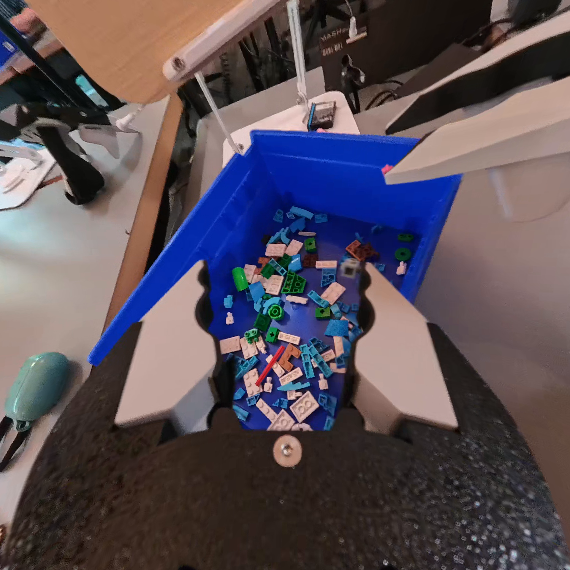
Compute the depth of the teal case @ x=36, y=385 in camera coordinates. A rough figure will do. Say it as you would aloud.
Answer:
eight inches
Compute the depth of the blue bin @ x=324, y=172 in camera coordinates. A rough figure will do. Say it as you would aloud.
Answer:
ten inches
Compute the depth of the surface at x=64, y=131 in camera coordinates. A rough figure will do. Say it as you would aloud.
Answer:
fourteen inches
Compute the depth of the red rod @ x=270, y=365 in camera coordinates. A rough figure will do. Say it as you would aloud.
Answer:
ten inches
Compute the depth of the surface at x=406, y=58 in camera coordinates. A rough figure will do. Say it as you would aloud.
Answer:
sixteen inches
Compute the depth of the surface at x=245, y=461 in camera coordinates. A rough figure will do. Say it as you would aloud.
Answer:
two inches
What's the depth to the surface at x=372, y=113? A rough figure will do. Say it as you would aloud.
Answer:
fourteen inches
